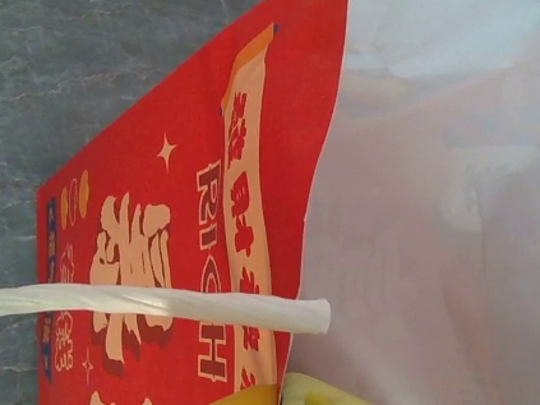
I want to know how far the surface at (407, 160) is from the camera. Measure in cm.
14.3
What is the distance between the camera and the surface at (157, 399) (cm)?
9.9
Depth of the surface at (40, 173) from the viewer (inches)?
13.0
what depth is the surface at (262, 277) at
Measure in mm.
72
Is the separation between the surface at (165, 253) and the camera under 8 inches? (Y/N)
Y
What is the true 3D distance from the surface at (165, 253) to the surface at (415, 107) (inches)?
3.1
